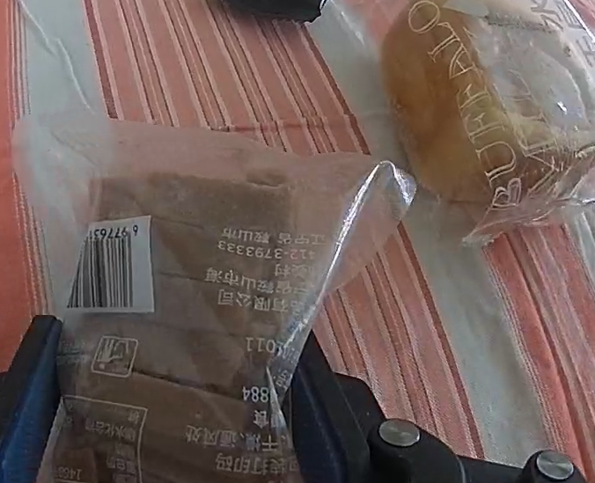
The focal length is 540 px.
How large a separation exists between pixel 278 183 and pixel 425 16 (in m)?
0.09

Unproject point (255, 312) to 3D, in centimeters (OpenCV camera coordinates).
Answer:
(-0.8, 1.4, 10.4)

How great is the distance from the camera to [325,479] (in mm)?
82

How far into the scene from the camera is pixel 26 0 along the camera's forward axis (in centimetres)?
16.6

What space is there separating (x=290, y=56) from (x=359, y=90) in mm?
28

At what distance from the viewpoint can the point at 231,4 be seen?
0.636 ft

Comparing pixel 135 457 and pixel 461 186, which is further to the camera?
pixel 461 186

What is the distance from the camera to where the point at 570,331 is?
0.578ft

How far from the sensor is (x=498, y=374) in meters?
0.16

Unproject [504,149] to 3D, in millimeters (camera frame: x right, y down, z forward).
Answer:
(59, -24, 142)

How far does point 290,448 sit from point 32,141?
0.11 metres

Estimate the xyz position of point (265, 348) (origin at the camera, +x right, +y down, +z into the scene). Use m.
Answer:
(-0.006, 0.020, 0.102)

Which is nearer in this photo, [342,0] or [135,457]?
[135,457]

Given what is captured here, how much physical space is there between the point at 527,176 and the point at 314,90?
0.08 meters

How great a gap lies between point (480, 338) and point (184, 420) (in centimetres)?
10.2

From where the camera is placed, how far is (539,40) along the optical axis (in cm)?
16.3

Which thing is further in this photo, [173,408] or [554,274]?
[554,274]

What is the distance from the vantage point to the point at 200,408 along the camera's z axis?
9.7 centimetres

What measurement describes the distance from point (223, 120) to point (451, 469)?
0.417 feet

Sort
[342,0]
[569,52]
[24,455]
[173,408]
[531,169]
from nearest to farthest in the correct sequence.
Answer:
[24,455] < [173,408] < [531,169] < [569,52] < [342,0]

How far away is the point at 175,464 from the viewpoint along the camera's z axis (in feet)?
0.31

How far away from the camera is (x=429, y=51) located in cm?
15.7

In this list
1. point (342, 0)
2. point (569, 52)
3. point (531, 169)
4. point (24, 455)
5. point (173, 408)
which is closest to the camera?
point (24, 455)
